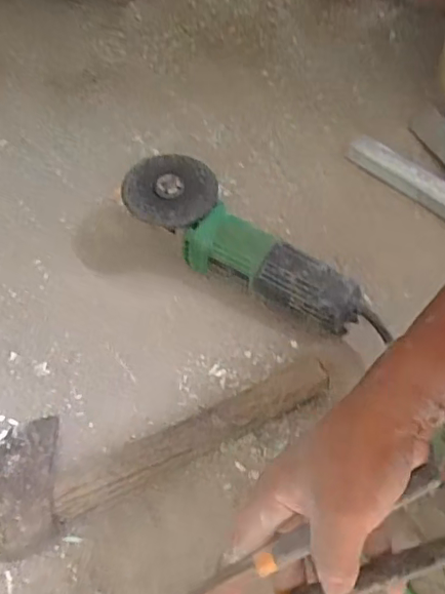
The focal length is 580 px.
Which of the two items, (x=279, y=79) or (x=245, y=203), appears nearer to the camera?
(x=245, y=203)

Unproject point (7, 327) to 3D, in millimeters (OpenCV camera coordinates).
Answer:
(-222, 31, 596)

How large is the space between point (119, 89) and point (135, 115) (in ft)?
0.246

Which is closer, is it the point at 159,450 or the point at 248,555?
the point at 248,555

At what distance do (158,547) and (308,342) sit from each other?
236 millimetres

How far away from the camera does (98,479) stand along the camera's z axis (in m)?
0.475

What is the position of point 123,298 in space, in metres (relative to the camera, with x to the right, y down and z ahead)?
(-0.105, 0.001, 0.615)

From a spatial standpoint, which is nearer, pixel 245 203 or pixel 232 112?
pixel 245 203

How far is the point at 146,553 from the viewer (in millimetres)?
467

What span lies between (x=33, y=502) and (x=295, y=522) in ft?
0.751

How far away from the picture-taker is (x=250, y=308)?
0.598 metres

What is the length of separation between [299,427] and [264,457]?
0.042 metres

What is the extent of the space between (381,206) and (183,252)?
25.4 cm

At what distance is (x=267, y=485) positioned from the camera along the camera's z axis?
1.120 ft

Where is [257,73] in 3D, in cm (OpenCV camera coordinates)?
(5.2, -32.9, 83.6)

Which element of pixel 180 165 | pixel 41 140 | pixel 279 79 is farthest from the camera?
pixel 279 79

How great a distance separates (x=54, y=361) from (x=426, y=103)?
23.66 inches

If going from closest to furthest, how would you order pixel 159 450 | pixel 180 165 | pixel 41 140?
pixel 159 450, pixel 180 165, pixel 41 140

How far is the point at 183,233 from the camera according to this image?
58.9 cm

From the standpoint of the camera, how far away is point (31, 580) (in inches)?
17.93

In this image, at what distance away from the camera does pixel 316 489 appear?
30.8 cm

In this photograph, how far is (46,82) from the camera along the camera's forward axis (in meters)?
0.844

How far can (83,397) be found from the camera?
550 millimetres
